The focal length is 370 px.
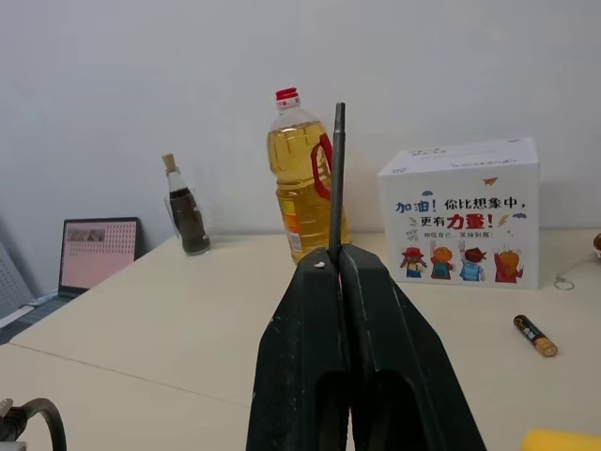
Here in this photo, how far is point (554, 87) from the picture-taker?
1.537ft

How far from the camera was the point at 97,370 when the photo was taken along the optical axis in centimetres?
45.6

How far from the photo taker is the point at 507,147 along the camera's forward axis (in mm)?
447

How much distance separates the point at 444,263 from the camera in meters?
0.458

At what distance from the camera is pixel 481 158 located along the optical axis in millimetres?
432

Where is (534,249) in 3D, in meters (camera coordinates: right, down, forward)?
(0.266, 0.029, 0.404)

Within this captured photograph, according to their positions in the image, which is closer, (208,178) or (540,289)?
(540,289)

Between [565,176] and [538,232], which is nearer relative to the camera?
[538,232]

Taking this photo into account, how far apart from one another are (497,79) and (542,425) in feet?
1.375

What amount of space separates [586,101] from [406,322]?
553mm

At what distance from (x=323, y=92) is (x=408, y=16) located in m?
0.160

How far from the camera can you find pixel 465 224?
42.9cm

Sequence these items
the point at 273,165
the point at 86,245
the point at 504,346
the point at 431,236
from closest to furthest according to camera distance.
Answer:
the point at 504,346
the point at 431,236
the point at 273,165
the point at 86,245

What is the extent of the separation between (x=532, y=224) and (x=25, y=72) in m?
1.082

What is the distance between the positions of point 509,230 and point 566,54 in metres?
0.243

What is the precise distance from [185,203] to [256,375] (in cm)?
67.6

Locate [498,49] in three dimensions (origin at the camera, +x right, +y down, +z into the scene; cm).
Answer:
(26.6, -22.9, 47.8)

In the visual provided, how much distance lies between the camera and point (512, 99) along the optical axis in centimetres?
49.2

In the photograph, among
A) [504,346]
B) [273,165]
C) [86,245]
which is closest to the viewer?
[504,346]

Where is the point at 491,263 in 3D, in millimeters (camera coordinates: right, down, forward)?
(232, 47, 431)

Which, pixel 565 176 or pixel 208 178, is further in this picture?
pixel 208 178

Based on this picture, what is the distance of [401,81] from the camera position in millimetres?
540

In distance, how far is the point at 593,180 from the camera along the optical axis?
488 millimetres
